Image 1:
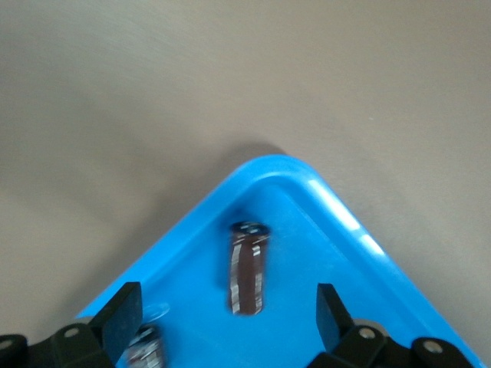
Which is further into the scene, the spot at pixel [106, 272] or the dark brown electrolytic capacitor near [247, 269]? That's the spot at pixel [106, 272].
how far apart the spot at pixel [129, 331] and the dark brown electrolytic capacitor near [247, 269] The distance is about 8.0 cm.
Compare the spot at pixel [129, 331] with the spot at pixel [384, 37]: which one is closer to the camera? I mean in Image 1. The nearer one is the spot at pixel [129, 331].
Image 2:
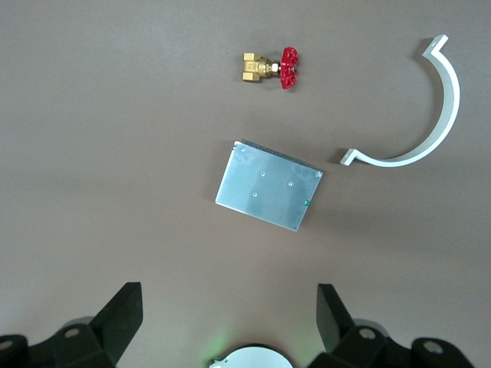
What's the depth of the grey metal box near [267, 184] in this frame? Its depth is about 42.3 cm.
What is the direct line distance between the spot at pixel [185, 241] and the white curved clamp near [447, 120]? Roughly 42.9 cm.
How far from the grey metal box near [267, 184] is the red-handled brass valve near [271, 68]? That's roughly 15.7 cm.
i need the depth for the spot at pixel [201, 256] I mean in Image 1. About 22.5 cm.
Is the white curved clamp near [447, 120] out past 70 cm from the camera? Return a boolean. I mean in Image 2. false
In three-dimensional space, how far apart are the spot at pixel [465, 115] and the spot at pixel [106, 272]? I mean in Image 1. Somewhere around 29.5 cm.
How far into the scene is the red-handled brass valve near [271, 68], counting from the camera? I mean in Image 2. Maybe 38.9 cm.
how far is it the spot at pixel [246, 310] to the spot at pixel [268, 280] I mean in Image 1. It's about 3.7 cm.
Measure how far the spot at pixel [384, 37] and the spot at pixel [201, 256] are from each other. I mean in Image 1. I get 20.5 cm.
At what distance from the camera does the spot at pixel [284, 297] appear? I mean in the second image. Somewhere near 52.2 cm.
